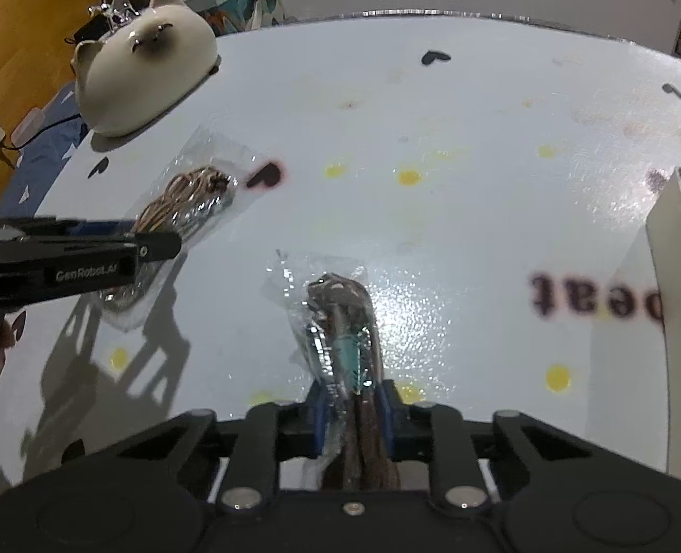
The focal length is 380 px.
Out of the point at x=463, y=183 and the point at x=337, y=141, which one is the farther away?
the point at x=337, y=141
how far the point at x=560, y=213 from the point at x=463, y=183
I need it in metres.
approximately 0.065 meters
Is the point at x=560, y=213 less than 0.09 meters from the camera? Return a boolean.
false
